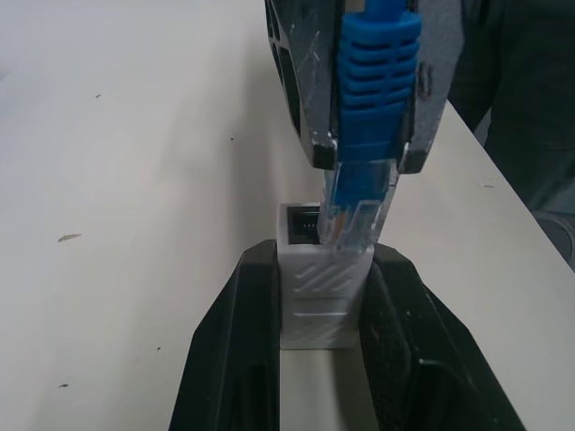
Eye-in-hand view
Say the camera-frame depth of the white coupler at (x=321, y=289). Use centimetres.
8.0 centimetres or so.
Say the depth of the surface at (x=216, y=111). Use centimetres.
18.9 centimetres or so.
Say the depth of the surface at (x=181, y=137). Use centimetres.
17.1 centimetres or so.
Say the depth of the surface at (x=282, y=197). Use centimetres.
14.1 centimetres or so.
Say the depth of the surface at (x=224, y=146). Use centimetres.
16.7 centimetres or so.
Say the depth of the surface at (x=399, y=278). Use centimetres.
7.1 centimetres or so.
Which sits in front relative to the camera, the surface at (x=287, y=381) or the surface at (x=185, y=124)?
Should be the surface at (x=287, y=381).
